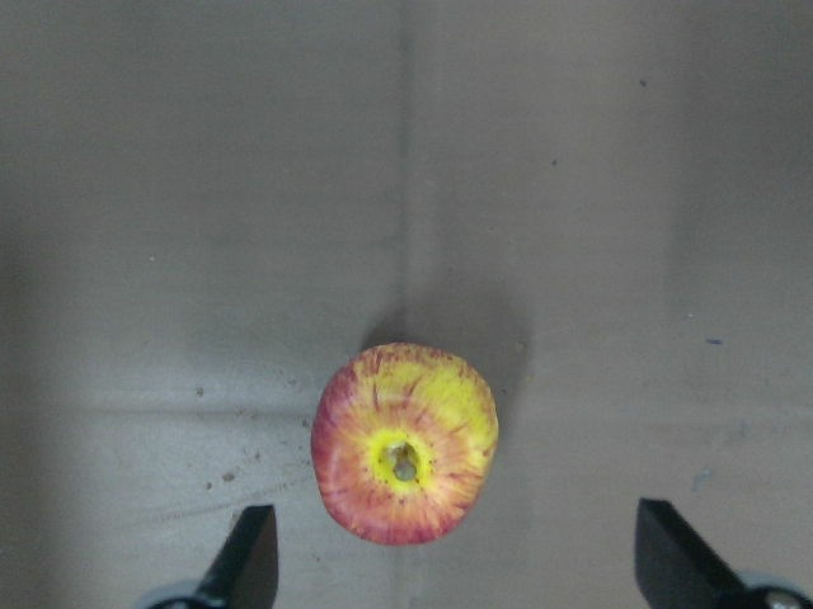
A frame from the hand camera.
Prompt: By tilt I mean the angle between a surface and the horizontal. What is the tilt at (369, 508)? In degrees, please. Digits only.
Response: 4

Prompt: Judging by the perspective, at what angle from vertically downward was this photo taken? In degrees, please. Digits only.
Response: 7

